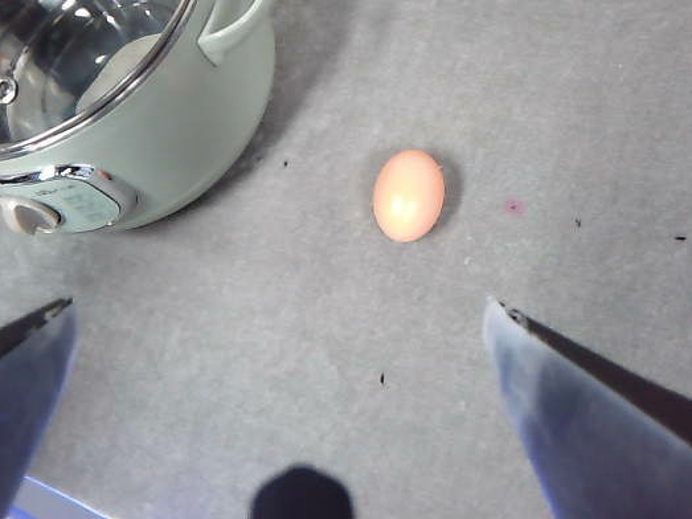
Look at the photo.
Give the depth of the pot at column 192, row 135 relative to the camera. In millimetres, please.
The pot at column 192, row 135 has a depth from the camera of 372 mm.
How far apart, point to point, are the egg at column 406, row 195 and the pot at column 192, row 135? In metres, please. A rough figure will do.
A string stretched from the egg at column 406, row 195 to the pot at column 192, row 135 would measure 0.14 m.
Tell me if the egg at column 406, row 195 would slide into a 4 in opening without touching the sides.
Yes.
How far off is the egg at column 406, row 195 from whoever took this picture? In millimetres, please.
The camera sees the egg at column 406, row 195 at a depth of 357 mm.
